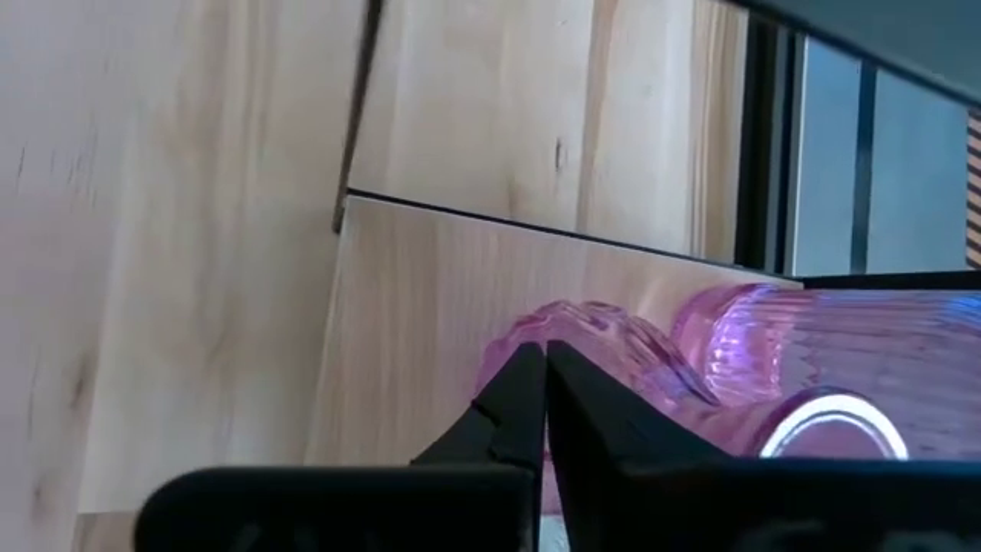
Prompt: how far is the pale pink vase seen at 830,368 away from the gripper tips
Response: From the end effector fingertips to the pale pink vase seen at 830,368 it is 0.111 metres.

